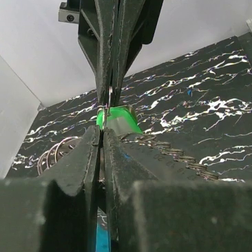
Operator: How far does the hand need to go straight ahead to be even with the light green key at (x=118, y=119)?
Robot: 0.9 centimetres
